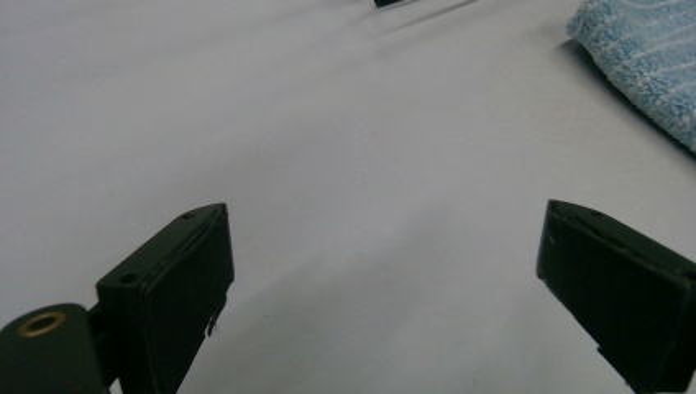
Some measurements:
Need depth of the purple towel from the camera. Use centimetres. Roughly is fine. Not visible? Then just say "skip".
skip
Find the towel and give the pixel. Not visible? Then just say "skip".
column 649, row 56
